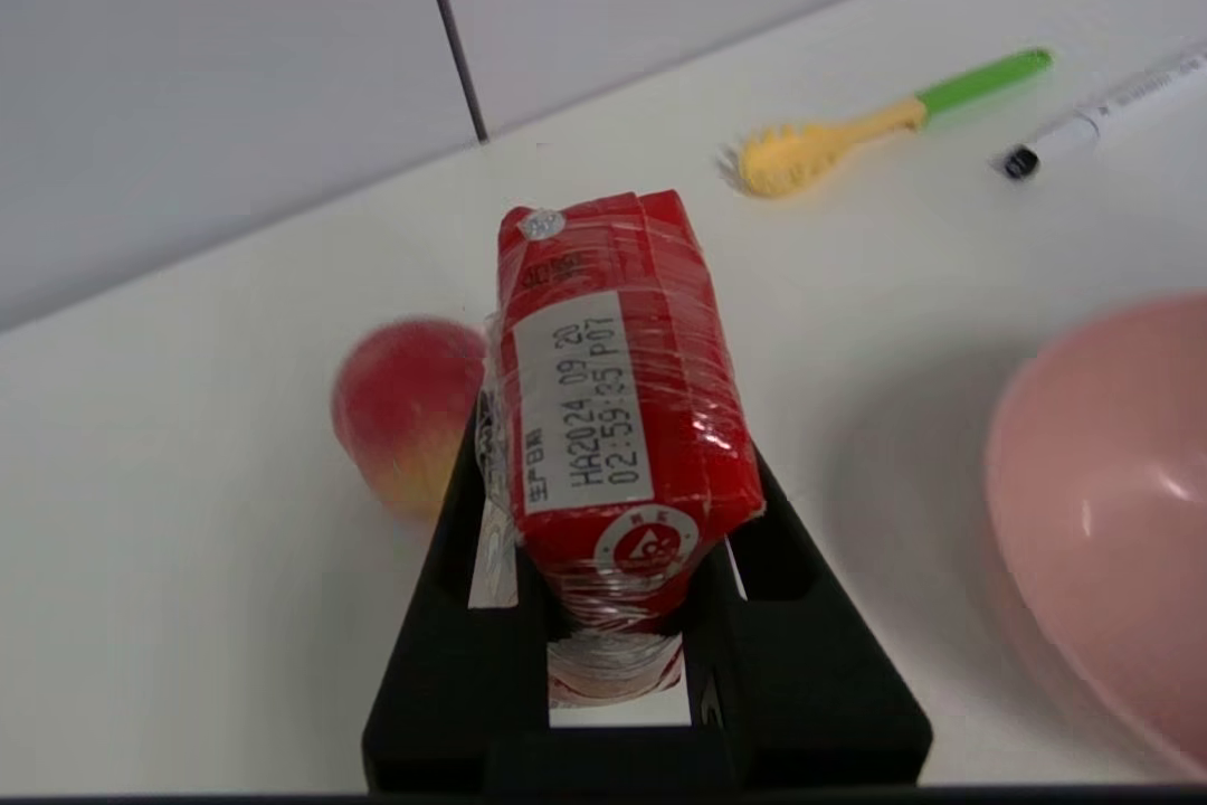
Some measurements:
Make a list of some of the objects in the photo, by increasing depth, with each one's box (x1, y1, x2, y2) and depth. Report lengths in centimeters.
1. red apple: [331, 318, 485, 521], 24.3 cm
2. yellow green pasta spoon: [739, 48, 1052, 196], 35.3 cm

